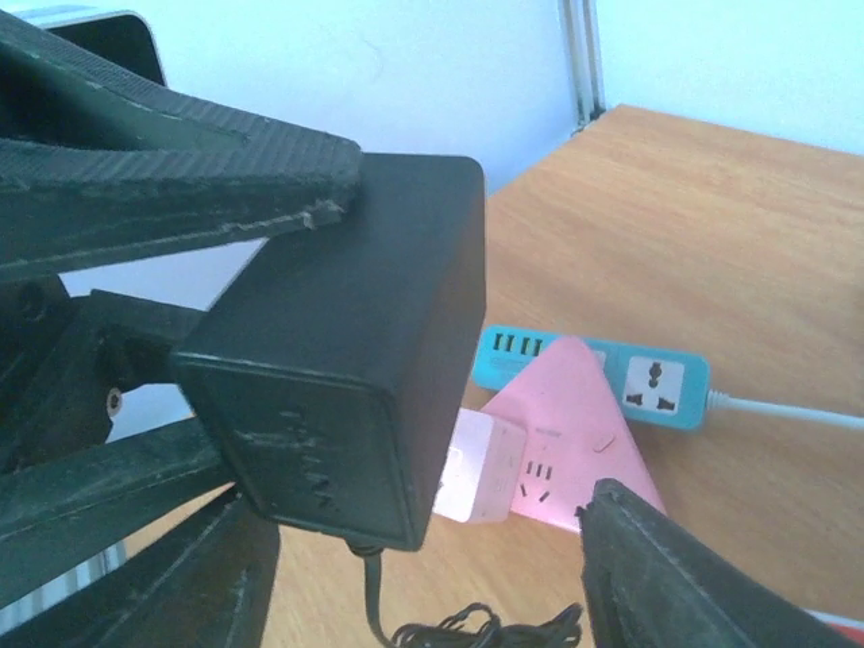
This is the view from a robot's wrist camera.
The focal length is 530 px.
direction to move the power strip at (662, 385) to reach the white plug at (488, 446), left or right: left
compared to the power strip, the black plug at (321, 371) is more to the left in this shot.
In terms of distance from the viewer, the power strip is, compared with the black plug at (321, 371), farther.
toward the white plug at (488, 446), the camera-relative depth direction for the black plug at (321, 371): farther
